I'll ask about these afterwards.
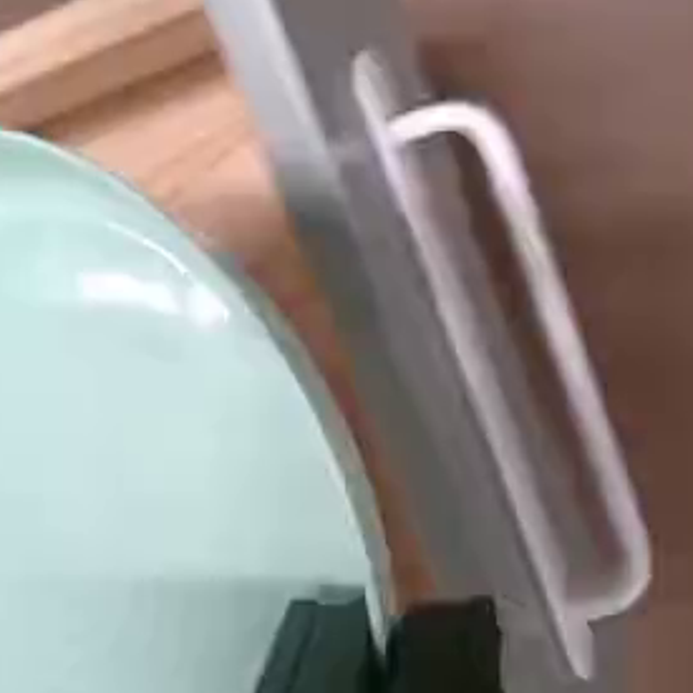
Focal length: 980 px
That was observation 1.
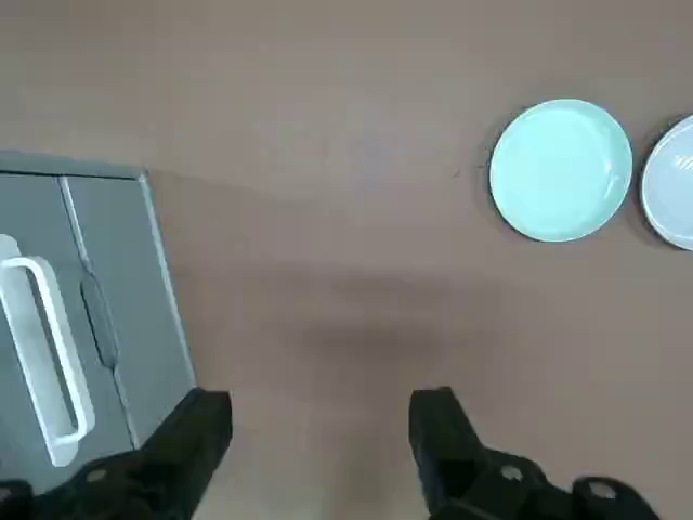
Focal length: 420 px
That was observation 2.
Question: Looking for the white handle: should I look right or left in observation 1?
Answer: right

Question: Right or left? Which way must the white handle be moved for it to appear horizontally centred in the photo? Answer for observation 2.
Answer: right

